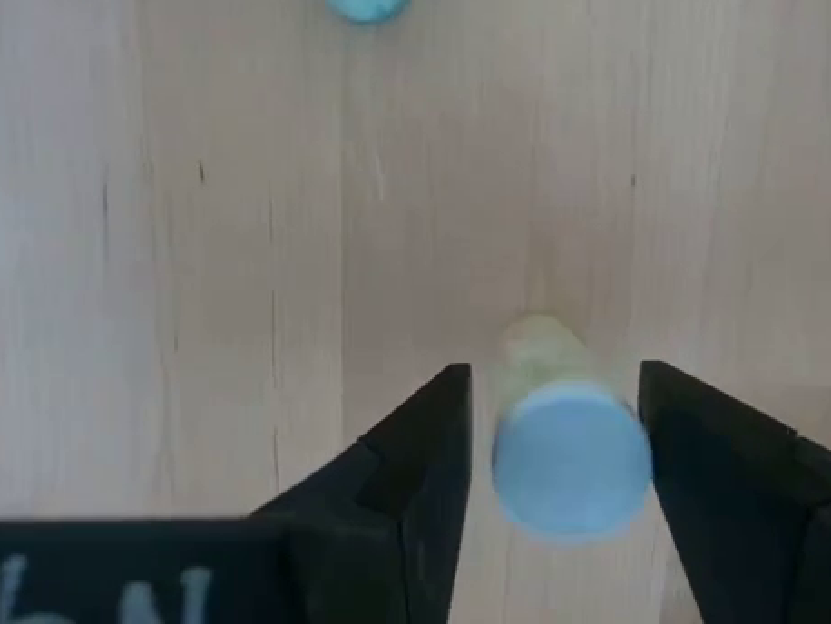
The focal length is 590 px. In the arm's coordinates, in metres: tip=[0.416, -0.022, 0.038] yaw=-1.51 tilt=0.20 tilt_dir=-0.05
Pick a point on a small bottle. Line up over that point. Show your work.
Small bottle: pixel (568, 452)
Going straight down, the gripper lands at: (554, 389)
Gap right in the picture ≈ 0.000 m
Gap up in the picture ≈ -0.003 m
Picture right, in the arm's axes = (cos(yaw), sin(yaw)) = (cos(-1.51), sin(-1.51)) = (0.061, -0.998)
Picture up, in the arm's axes = (-sin(yaw), cos(yaw)) = (0.998, 0.061)
Move = gap right * picture right + gap up * picture up = 0.000 * (0.061, -0.998) + (-0.003) * (0.998, 0.061) = (-0.003, 0.000) m
New position = tip + move = (0.416, -0.022) + (-0.003, 0.000) = (0.413, -0.022) m
Distance to move = sqrt((-0.003)^2 + 0.000^2) = 0.003 m
Lined up already (within 0.02 m)? 0.003 < 0.02, so yes
